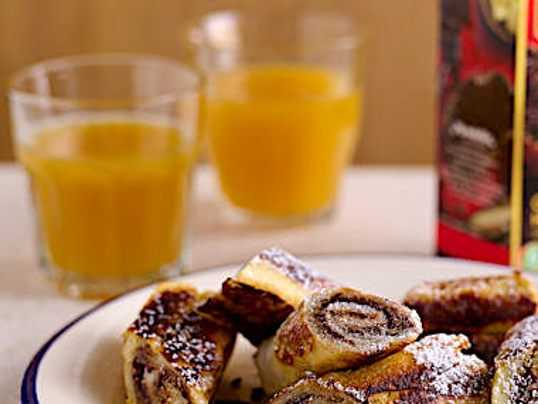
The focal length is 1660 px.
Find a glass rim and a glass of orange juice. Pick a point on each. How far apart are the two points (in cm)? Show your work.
Glass rim: at (99, 64), depth ≈ 75.7 cm
Glass of orange juice: at (108, 165), depth ≈ 71.2 cm
Difference across the image ≈ 4.9 cm
Depth difference = 75.7 − 71.2 = 4.5 cm
Total distance = √(difference across the image² + depth difference²) = √(4.9² + 4.5²) = 6.7 cm
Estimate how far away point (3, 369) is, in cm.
65.6
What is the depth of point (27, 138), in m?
0.72
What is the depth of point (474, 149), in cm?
69.2
